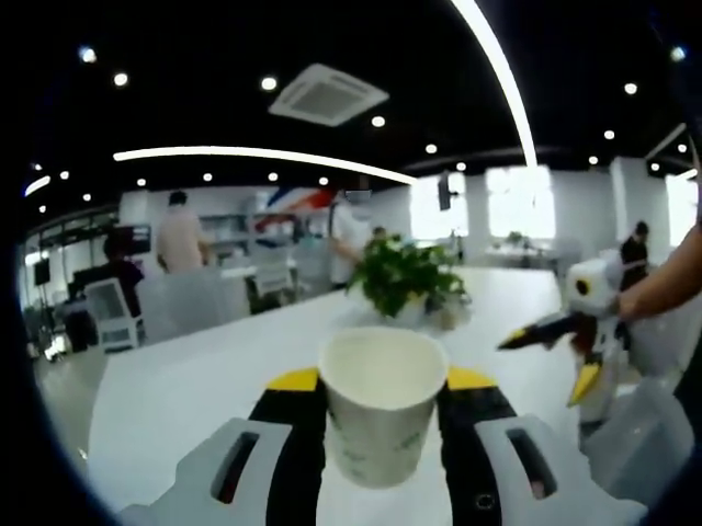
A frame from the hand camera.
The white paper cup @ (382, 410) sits 0.073 m from the camera.
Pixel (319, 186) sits 6.180 m from the camera.
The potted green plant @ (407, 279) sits 0.684 m from the camera.
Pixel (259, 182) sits 4.812 m from the camera.
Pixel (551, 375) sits 0.375 m from the camera.
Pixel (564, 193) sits 3.688 m from the camera.
